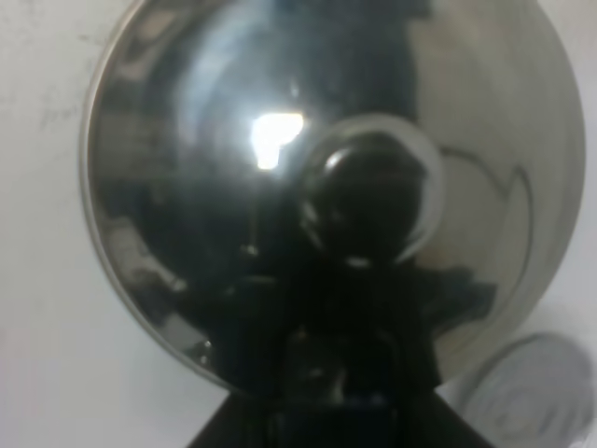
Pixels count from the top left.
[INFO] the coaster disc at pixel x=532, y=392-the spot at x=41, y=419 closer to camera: the spot at x=41, y=419
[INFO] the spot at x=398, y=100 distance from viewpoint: 0.175 meters
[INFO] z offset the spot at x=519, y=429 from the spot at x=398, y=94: 0.123 meters
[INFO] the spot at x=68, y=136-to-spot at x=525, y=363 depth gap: 0.094 meters
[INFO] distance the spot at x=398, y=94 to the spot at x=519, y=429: 0.210 meters
